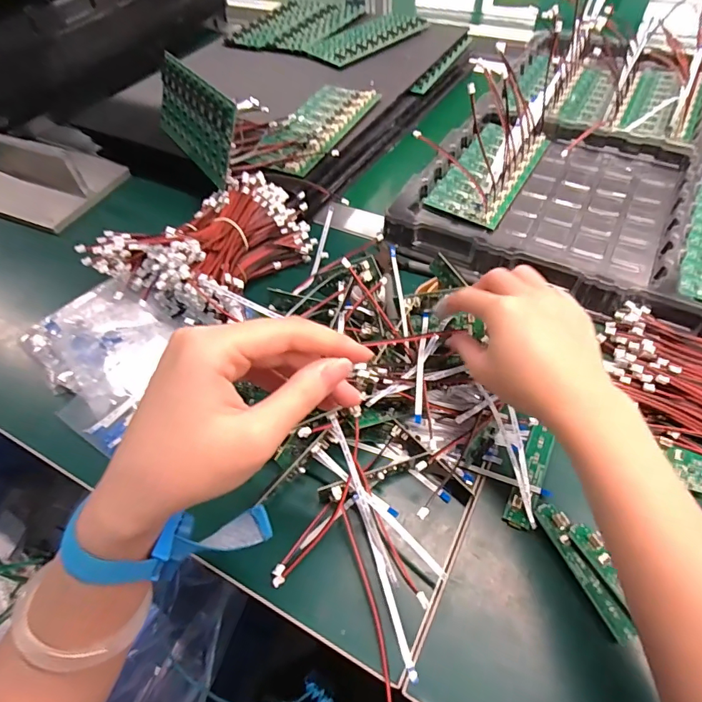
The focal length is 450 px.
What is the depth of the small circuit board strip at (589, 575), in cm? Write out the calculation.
Endpoints: (540, 501), (631, 641)
Real span ≈ 10.8 cm
Apparent span = sqrt((631 - 540)^2 + (641 - 501)^2) = 167 px
Distance from the camera = focal length * real span / apparent span = 450 * 10.8 / 167 = 29.1 cm
